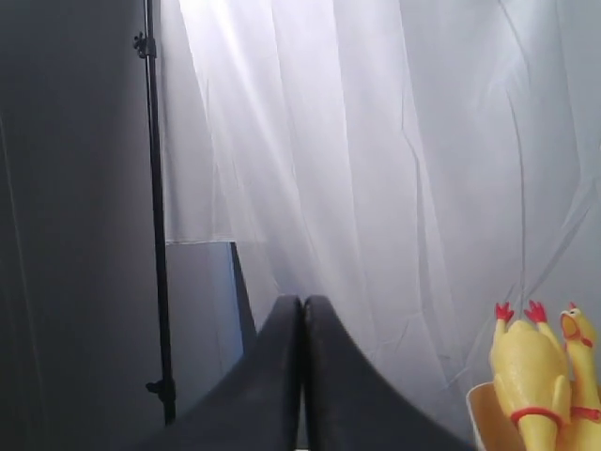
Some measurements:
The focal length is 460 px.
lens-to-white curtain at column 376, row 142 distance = 817 mm.
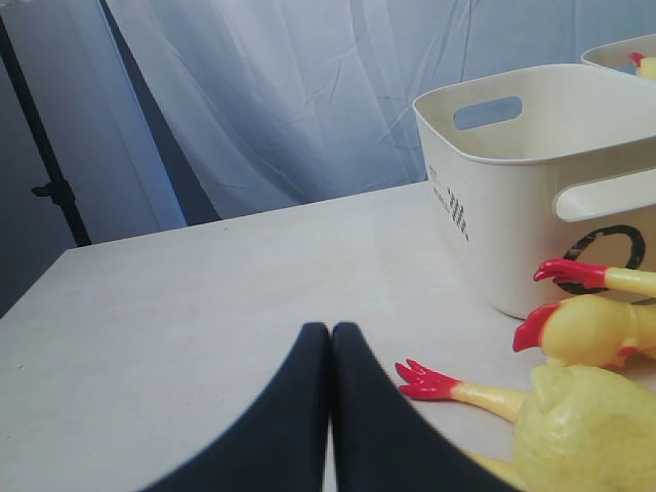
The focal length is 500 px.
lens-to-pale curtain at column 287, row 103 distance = 829 mm.
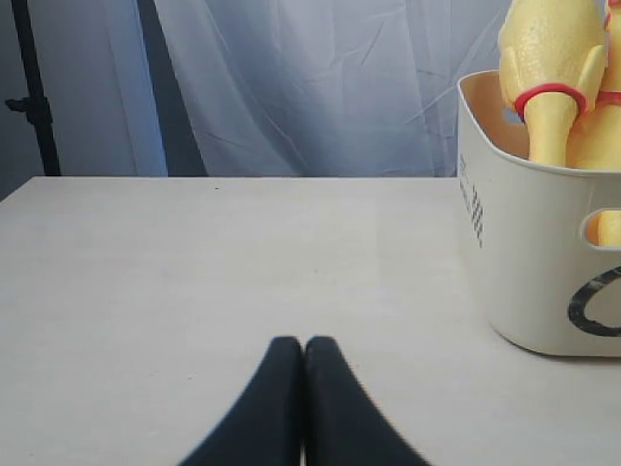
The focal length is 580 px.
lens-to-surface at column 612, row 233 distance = 427 mm.
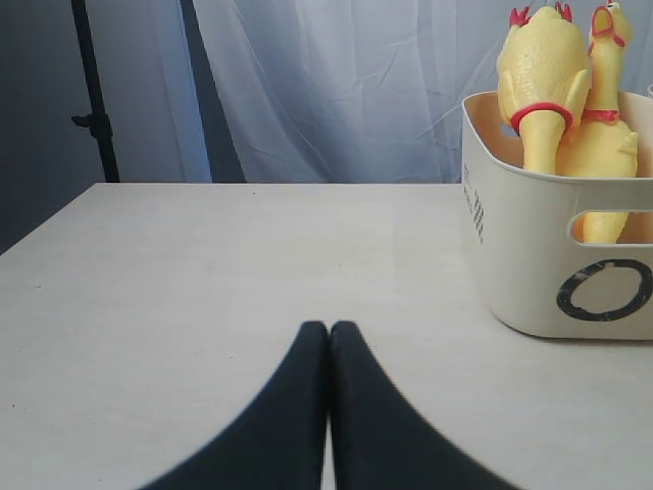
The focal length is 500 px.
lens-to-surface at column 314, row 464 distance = 67 mm.
